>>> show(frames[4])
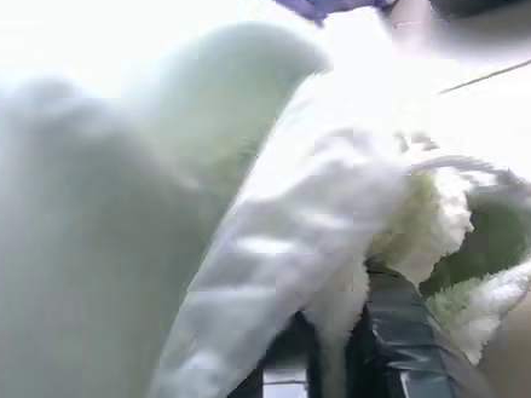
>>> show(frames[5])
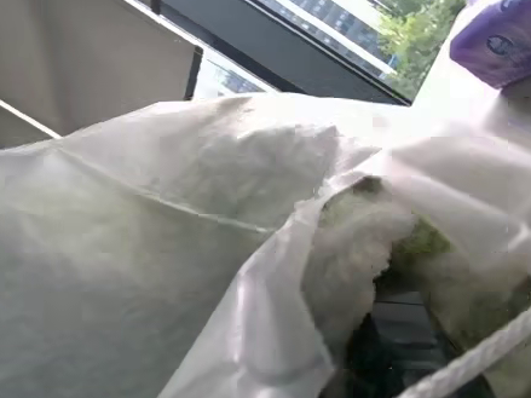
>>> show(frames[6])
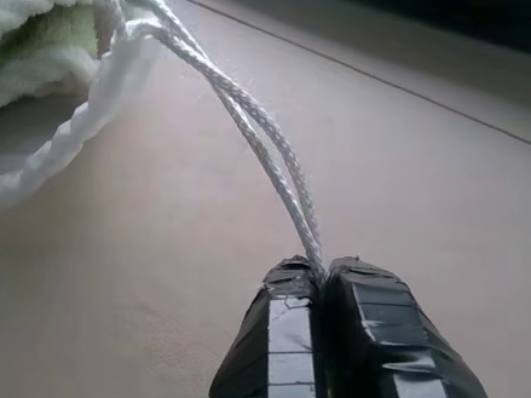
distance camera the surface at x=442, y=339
6.7 cm
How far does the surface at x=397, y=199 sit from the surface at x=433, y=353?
9.0 cm
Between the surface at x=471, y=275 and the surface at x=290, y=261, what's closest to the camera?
the surface at x=290, y=261
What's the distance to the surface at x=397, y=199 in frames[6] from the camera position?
14.8 cm
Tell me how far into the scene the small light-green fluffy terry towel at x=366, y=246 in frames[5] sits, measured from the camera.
7.7 cm
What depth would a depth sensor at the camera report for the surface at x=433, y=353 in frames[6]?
6.3 cm
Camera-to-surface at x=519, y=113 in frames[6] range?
18.8 cm
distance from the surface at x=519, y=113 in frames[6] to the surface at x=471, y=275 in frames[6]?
9.3 cm
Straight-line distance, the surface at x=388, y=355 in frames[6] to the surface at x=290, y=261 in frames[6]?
3.8 cm
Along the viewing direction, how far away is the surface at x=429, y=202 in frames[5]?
8.4 cm
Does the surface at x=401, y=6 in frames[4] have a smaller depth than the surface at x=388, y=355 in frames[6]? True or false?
false
